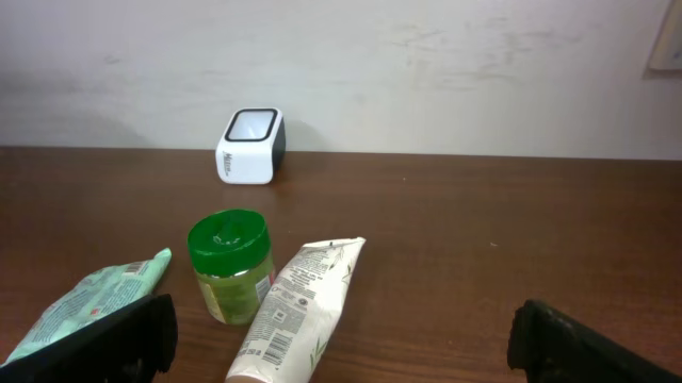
Which way should I jog the tool to line it up with the barcode at [280, 344], left or right?
Answer:
Left.
What is the projected distance from the fingertips to the barcode at [280, 344] along the approach direction (centimeters)?
Answer:
10.0 centimetres.
